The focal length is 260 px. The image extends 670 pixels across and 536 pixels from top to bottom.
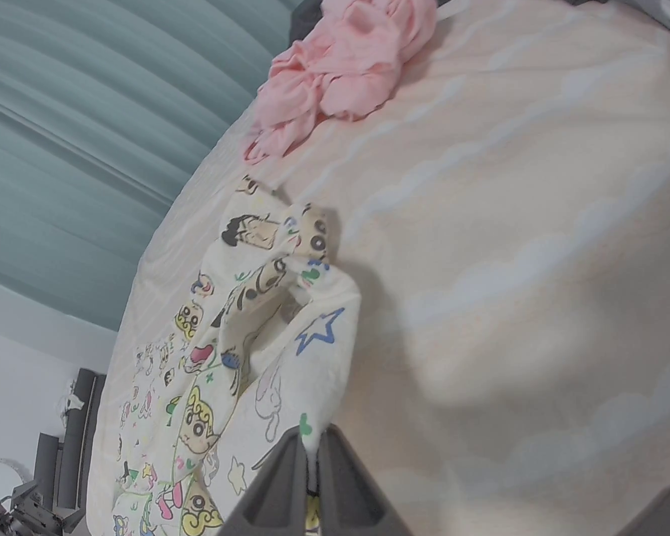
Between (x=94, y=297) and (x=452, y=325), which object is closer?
(x=452, y=325)

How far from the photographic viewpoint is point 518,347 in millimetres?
85

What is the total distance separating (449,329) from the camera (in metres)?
0.106

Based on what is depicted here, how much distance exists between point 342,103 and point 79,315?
2758 mm

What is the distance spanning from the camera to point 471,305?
10.5 centimetres

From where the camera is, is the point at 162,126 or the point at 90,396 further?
the point at 90,396

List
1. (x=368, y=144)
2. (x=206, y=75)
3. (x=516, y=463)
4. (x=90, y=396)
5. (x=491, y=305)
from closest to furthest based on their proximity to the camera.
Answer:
(x=516, y=463) < (x=491, y=305) < (x=368, y=144) < (x=206, y=75) < (x=90, y=396)

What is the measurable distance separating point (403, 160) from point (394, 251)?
0.236ft

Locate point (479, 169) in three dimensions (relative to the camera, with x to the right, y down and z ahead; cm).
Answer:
(7.9, -5.4, 13.0)

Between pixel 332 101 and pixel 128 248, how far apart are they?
1.815 m

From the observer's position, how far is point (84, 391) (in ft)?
4.650

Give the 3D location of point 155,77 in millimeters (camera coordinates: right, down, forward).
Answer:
(-819, -936, 904)

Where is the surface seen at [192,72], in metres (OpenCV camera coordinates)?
(-0.644, -0.948, 0.960)

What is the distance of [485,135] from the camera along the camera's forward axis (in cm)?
13.6

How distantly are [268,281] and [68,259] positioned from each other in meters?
2.143

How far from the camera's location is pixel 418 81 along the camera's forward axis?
0.209 m

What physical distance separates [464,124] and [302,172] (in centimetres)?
16.7

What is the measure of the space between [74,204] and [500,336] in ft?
6.416

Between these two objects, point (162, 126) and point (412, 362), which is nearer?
point (412, 362)

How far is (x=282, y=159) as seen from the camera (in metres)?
0.333

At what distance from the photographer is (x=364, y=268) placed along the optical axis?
0.152 meters

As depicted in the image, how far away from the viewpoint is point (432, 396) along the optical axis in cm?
9.6

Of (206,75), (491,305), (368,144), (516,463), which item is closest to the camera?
(516,463)
